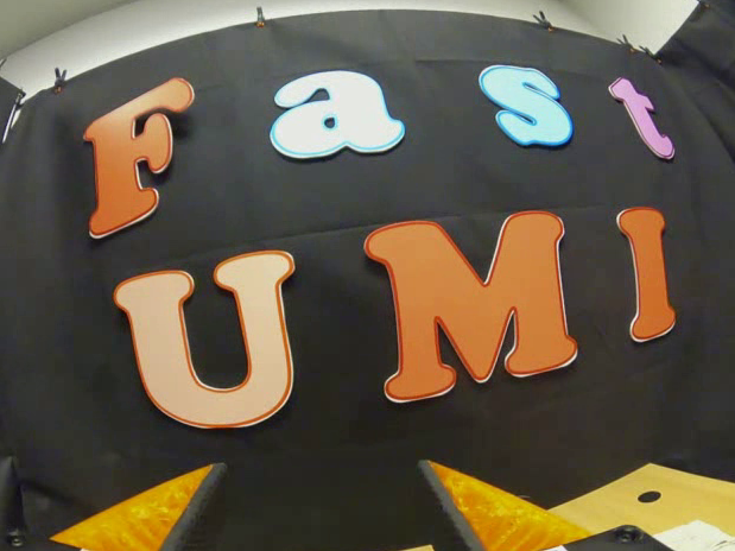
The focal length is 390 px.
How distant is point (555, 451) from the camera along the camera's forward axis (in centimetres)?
60.8

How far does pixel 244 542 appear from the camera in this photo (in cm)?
54.2

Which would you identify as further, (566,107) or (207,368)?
(566,107)

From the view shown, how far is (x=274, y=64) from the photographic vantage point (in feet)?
2.30

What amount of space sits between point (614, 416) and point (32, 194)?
137.1 cm

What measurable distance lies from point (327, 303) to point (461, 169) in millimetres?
375

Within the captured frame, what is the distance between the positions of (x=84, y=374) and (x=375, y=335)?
55.2 centimetres

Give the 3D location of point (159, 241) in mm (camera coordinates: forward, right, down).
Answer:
(610, -371, -78)

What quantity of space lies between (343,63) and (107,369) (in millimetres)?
854

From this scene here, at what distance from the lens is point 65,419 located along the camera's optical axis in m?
0.51

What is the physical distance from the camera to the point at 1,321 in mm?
516

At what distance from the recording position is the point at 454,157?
0.68m

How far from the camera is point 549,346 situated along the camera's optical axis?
61.9 cm

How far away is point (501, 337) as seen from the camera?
618 millimetres

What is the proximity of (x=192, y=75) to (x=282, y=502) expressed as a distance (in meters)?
1.03

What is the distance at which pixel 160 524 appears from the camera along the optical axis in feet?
0.26

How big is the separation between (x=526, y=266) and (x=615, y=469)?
22.79 inches

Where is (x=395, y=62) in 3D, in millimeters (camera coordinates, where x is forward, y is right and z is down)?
(718, 79, -536)

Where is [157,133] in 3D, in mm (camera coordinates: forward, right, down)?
(649, -417, -348)
